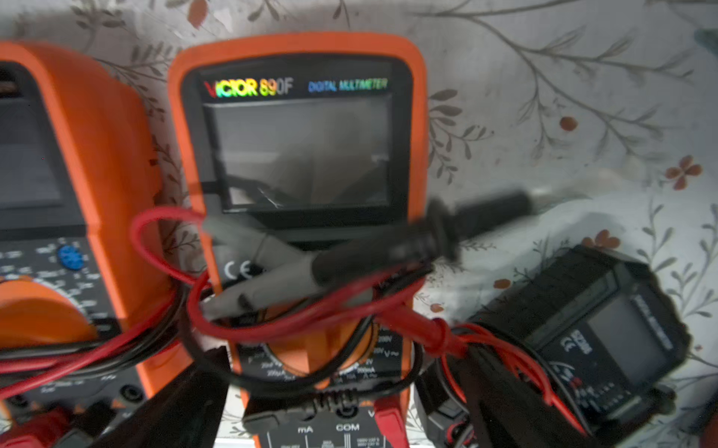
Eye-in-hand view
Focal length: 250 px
Should a centred tool travel away from or towards the right side of the frame to grab the orange multimeter near (80, 179)?
away from

If the arm must grab whichever item is horizontally nearer the left edge of the image, which does it take, the red-cased multimeter near (300, 115) or the orange multimeter near (80, 179)?
the orange multimeter

